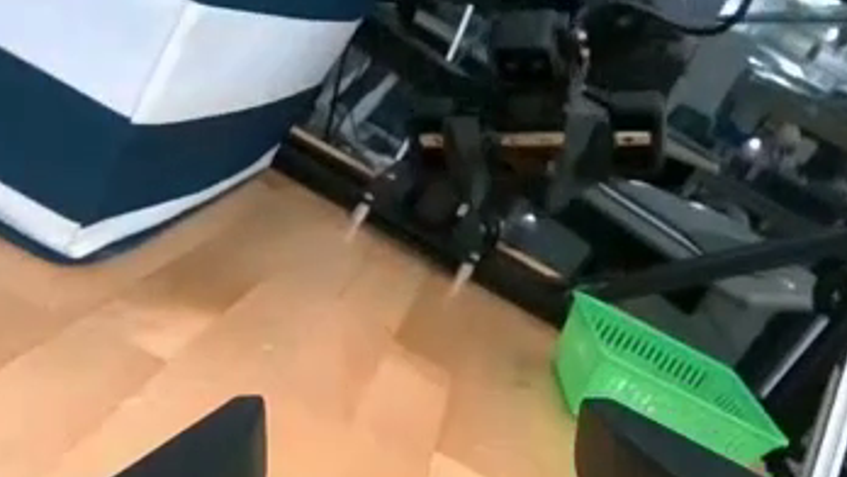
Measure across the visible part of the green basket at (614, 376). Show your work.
True size ≈ 17.0 cm
Opposite edges: (559, 344), (783, 444)
Apparent size = sqrt((783 - 559)^2 + (444 - 344)^2) = 245 px
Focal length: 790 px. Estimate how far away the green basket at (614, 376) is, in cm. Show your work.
Depth = focal length * true size / apparent size = 790 * 17.0 / 245 = 54.8 cm
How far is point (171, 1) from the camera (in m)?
0.32
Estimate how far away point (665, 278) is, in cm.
67.8
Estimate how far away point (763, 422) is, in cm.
57.4
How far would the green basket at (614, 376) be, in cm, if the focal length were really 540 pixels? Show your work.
Depth = focal length * true size / apparent size = 540 * 17.0 / 245 = 37.5 cm
